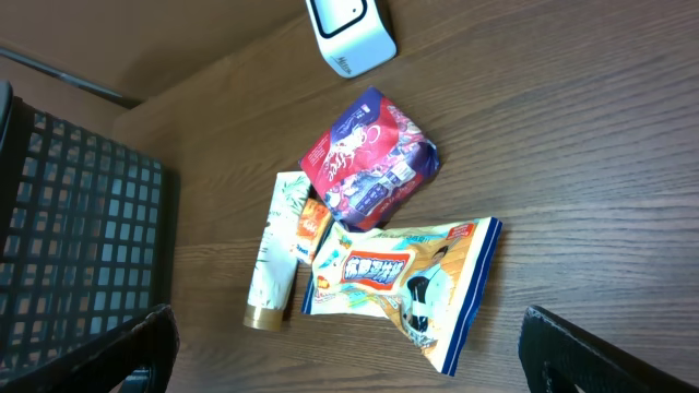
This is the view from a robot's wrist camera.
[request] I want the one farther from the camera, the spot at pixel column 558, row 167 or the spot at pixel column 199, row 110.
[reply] the spot at pixel column 199, row 110
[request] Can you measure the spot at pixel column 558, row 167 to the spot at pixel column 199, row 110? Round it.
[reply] 26 in
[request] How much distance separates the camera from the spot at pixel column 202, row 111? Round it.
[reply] 28 in
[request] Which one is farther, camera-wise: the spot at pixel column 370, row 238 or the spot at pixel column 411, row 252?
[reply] the spot at pixel column 370, row 238
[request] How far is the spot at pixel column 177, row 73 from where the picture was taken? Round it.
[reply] 32 in
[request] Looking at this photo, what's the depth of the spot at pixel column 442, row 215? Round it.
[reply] 15 in
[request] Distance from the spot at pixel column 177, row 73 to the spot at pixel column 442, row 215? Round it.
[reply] 28 in
